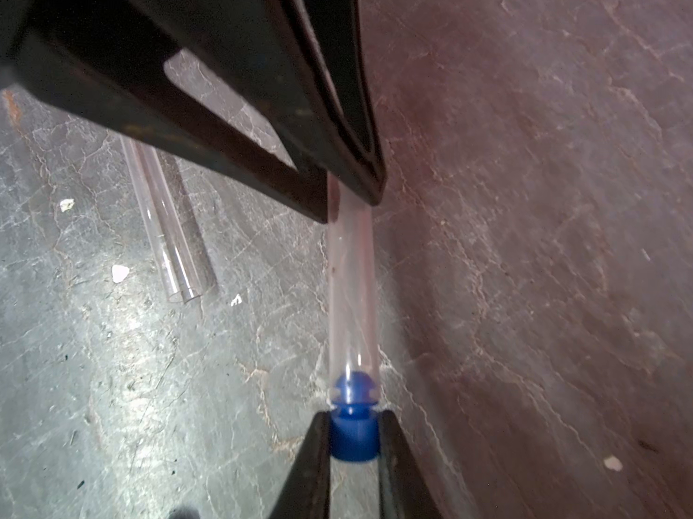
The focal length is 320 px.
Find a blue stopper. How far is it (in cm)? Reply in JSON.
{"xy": [353, 418], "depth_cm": 8.9}
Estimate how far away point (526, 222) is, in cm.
17.3
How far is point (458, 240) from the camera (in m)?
0.17
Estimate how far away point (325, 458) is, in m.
0.08
